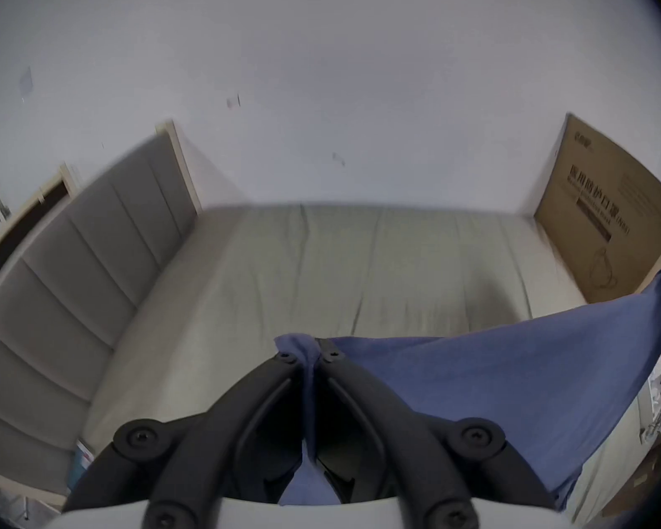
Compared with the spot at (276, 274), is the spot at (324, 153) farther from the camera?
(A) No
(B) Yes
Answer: (B) Yes
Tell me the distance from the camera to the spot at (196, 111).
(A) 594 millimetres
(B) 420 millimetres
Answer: (A) 594 millimetres
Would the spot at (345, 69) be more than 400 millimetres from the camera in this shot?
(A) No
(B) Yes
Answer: (B) Yes
